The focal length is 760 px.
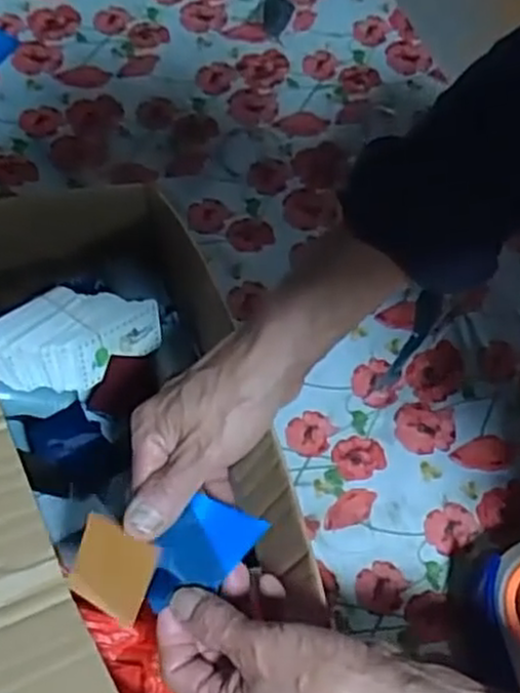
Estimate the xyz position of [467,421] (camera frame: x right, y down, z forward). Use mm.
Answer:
(169, 63, 613)

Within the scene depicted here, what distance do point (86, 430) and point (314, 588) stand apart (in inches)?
8.81

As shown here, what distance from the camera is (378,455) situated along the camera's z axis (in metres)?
0.60

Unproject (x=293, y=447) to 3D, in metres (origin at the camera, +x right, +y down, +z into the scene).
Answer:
(0.027, 0.082, 0.600)

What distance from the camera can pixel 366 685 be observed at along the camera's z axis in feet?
1.09

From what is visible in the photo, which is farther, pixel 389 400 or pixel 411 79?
pixel 411 79

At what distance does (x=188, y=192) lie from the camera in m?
0.71

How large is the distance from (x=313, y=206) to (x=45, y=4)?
0.37 m

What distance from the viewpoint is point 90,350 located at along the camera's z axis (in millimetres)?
538

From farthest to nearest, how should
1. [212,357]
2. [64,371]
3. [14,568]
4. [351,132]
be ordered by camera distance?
[351,132], [64,371], [14,568], [212,357]

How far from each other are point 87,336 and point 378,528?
25.8 centimetres

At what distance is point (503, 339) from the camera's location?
652mm

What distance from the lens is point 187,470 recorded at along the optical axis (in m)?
0.39

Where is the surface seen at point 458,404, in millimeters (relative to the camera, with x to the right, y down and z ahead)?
(164, 49, 619)

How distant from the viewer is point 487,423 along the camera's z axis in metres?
0.61

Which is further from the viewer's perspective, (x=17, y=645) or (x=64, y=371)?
(x=64, y=371)

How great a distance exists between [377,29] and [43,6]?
34.9 centimetres

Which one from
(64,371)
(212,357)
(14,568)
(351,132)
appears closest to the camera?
(212,357)

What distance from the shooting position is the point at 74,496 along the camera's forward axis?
556 mm

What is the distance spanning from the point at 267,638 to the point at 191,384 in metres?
0.13

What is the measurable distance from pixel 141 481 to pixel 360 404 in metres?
0.26

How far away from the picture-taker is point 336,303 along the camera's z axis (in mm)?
410

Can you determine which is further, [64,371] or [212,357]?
[64,371]
